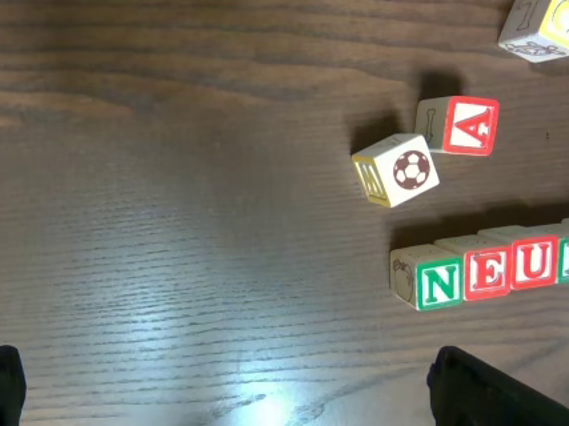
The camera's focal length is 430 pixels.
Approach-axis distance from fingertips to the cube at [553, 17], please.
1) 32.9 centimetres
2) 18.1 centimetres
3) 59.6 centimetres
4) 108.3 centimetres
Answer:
2
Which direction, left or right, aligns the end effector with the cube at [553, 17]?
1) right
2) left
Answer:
1
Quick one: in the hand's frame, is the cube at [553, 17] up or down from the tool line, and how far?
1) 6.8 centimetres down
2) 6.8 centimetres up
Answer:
2
